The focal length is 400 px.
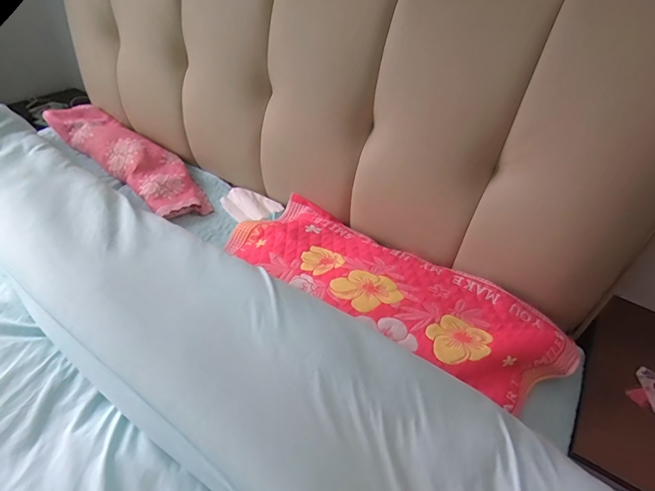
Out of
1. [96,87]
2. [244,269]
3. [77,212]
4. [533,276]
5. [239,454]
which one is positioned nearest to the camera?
[239,454]

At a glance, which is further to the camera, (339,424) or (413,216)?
(413,216)

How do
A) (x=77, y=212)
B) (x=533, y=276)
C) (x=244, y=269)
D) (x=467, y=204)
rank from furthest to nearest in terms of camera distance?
(x=533, y=276) → (x=467, y=204) → (x=77, y=212) → (x=244, y=269)

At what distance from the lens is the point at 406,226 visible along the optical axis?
3.496 feet

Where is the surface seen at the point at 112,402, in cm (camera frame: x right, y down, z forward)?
(-33.0, 24.2, 62.2)

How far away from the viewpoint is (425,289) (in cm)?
81.8

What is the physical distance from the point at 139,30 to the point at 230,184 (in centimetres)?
48.4

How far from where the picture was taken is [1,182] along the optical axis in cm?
96.5

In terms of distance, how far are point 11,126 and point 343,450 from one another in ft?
4.393

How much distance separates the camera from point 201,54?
3.489 feet

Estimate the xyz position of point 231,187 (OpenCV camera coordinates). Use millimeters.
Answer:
(-290, -175, 1233)

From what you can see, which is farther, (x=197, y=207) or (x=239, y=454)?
(x=197, y=207)

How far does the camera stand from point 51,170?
1.039 m

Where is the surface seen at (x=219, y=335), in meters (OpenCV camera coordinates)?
(-0.166, 0.139, 0.626)

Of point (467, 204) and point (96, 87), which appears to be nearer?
point (467, 204)

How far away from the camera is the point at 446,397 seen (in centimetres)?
60.2

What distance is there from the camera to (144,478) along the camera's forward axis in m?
0.561

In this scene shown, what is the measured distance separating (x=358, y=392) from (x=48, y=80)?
2.052m

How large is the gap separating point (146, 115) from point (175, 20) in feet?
1.082

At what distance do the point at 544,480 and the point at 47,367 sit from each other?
0.788 meters

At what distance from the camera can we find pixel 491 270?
3.620 ft

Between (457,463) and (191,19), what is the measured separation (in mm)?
1124

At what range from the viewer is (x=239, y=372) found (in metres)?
0.595
